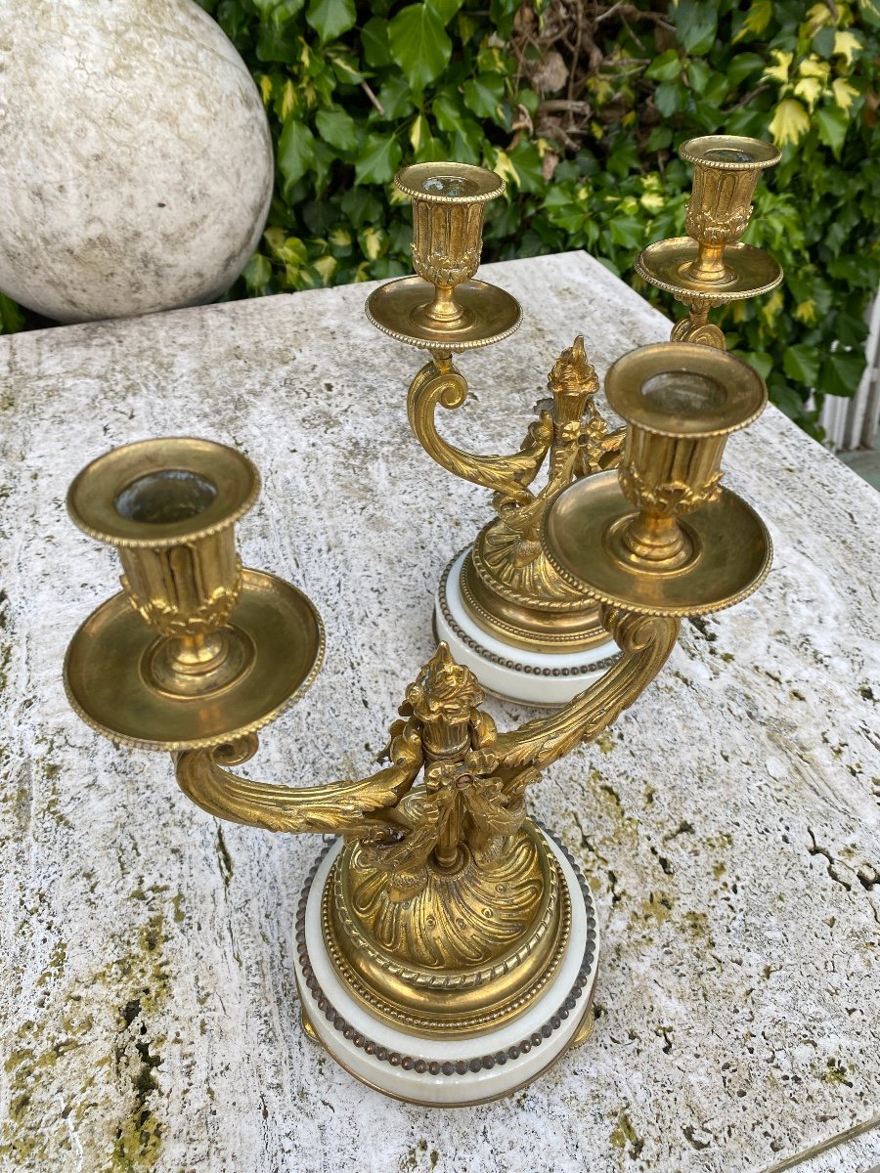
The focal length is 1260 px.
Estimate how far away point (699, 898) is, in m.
0.56
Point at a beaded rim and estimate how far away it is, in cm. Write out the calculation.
Position in the image: (476, 1061)
Endpoints: (300, 995), (589, 983)
Apparent size = √((589 - 300)² + (995 - 983)²) = 289 px
True size ≈ 11.0 cm
Distance = focal length × true size / apparent size = 1260 × 11.0 / 289 = 48.0 cm
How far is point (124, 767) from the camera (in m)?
0.61
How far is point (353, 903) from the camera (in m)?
0.50
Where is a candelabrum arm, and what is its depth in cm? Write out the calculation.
Position in the image: (301, 799)
Endpoints: (182, 790), (407, 790)
Apparent size = 407 - 182 = 225 px
True size ≈ 7.5 cm
Distance = focal length × true size / apparent size = 1260 × 7.5 / 225 = 42.0 cm
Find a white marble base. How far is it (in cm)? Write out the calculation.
Position in the image: (447, 1055)
Endpoints: (309, 1017), (583, 1015)
Apparent size = √((583 - 309)² + (1017 - 1015)²) = 274 px
True size ≈ 10.5 cm
Distance = focal length × true size / apparent size = 1260 × 10.5 / 274 = 48.3 cm
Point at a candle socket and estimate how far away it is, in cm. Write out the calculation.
Position in the image: (182, 600)
Endpoints: (156, 441), (205, 741)
Apparent size = √((205 - 156)² + (741 - 441)²) = 304 px
True size ≈ 8.7 cm
Distance = focal length × true size / apparent size = 1260 × 8.7 / 304 = 36.1 cm
